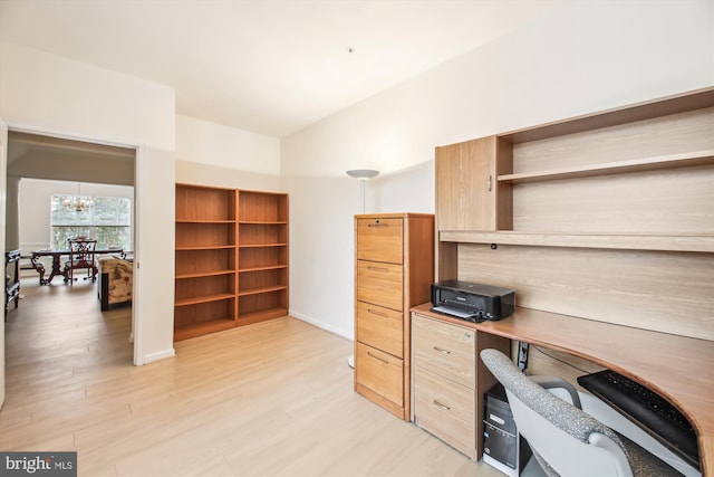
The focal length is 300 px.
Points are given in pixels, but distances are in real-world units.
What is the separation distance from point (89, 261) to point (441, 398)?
31.2 feet

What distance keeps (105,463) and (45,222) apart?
9698mm

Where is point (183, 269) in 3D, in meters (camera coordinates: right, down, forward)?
(-2.23, 0.40, 3.84)

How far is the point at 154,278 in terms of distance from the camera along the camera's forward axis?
119 inches

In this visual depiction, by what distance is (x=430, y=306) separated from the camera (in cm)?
212

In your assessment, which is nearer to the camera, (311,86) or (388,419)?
(388,419)

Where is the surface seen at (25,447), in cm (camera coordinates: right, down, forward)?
(-199, 125, 179)

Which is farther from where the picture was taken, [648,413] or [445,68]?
[445,68]

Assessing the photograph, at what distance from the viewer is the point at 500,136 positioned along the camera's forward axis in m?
1.90

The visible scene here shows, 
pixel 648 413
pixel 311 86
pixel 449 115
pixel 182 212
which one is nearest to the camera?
pixel 648 413

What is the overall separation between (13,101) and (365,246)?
2996 millimetres

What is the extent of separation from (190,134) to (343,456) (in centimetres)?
398

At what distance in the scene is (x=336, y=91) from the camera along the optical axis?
10.4ft

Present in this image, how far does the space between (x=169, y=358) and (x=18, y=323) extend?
9.08ft

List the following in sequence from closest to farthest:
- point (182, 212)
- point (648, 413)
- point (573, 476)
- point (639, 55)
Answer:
point (573, 476), point (648, 413), point (639, 55), point (182, 212)

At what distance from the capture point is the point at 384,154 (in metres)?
3.16

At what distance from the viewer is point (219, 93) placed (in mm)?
3211

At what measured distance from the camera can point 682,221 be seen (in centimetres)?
153

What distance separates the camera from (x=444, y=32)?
221cm

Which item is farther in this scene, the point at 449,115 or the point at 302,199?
the point at 302,199

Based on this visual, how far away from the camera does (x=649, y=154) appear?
5.28ft

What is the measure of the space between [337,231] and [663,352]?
2.98 metres

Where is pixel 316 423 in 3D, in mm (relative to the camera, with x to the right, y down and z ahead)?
(-281, 1277, 2064)
